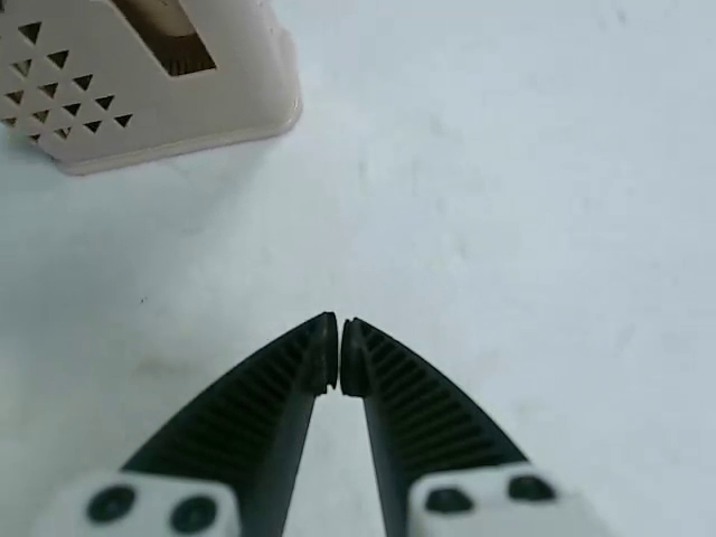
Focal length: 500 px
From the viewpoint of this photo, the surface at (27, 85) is 212 mm away.
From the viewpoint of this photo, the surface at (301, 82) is 286 mm away.
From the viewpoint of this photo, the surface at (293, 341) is 125 mm away.
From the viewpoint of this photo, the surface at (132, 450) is 234 mm away.
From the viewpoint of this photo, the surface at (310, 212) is 261 mm away.
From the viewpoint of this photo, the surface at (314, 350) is 122 mm away.
